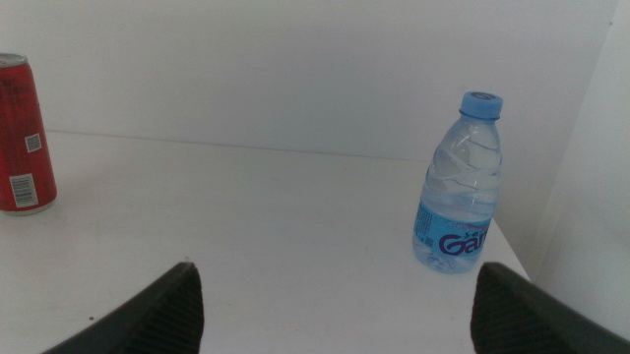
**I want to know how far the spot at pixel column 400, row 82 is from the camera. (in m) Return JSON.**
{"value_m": 0.585}

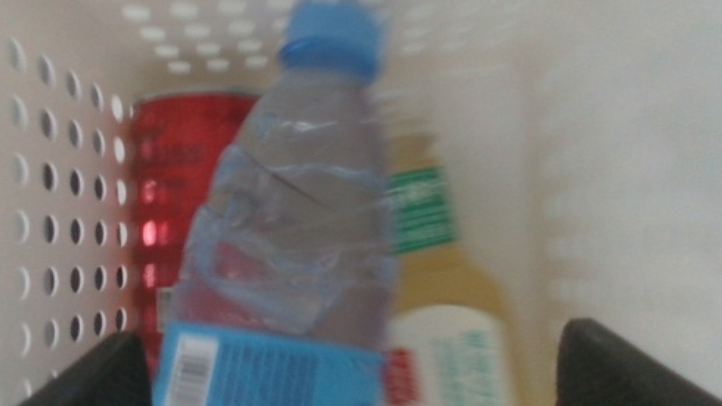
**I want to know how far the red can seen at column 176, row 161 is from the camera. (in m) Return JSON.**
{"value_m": 0.260}

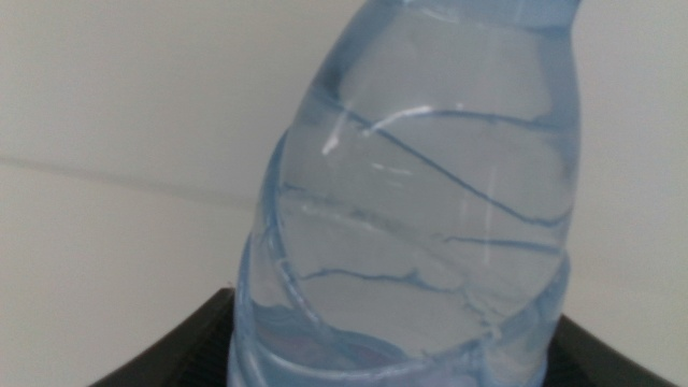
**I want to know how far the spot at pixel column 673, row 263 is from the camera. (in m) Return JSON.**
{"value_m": 0.308}

